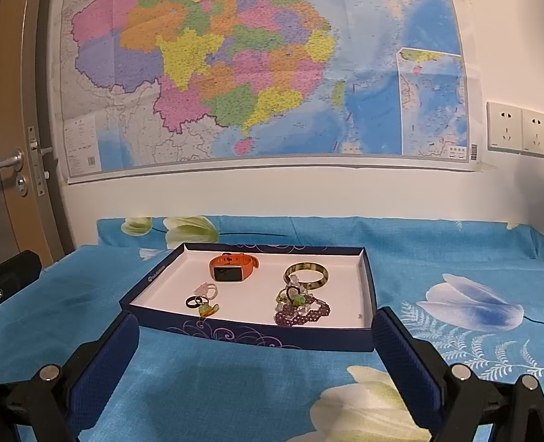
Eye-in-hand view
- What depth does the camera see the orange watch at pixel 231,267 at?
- 396 millimetres
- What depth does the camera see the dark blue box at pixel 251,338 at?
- 276 millimetres
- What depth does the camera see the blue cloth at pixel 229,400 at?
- 212 millimetres
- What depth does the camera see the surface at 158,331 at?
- 300 millimetres
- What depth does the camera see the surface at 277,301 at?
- 351 millimetres
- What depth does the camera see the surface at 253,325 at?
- 269 millimetres
